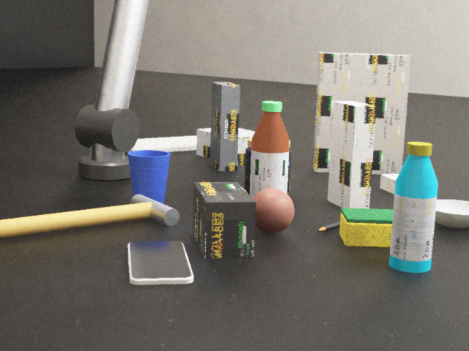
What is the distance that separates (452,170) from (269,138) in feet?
2.241

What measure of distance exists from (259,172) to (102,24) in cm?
435.1

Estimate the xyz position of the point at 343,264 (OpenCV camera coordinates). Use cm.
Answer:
(14.1, 11.5, 94.6)

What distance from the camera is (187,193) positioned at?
1.325 meters

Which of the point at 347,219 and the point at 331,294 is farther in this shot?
the point at 347,219

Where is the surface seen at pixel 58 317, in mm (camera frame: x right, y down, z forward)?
(-180, 145, 744)

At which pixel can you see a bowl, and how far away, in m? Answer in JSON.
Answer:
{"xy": [451, 218], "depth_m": 1.118}

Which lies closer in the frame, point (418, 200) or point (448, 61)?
point (418, 200)

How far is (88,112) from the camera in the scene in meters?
1.417

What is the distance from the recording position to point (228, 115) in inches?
59.80

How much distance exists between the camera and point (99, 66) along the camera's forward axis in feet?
17.394

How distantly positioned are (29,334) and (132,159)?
0.526 metres

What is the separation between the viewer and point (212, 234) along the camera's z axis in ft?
3.107

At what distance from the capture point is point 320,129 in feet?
5.074

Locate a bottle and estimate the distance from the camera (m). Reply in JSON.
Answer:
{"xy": [270, 151], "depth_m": 1.113}

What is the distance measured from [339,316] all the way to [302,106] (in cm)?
222.7

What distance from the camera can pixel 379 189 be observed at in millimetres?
1410

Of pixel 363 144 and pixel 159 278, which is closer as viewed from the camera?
pixel 159 278

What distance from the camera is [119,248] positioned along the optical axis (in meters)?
0.984
